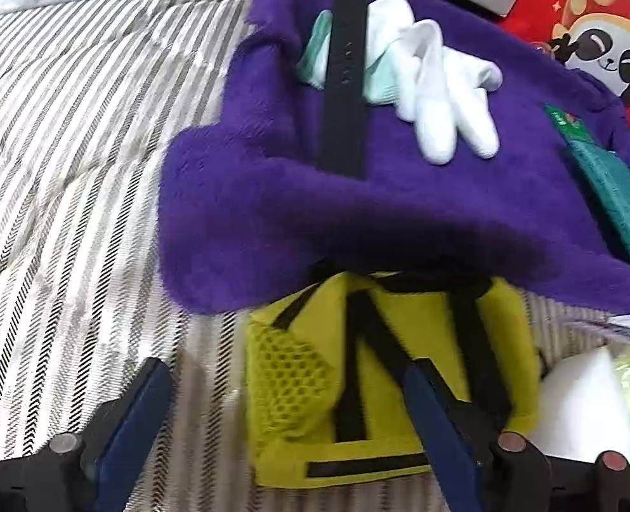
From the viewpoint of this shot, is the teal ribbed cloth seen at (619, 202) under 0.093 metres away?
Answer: No
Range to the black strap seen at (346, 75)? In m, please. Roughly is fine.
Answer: 0.17 metres
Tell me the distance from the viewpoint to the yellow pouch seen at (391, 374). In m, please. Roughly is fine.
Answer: 0.11 metres
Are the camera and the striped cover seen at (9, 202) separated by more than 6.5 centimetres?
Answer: Yes
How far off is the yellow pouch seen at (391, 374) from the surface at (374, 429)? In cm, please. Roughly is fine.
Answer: 2 centimetres
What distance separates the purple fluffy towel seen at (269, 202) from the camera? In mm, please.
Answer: 117 millimetres
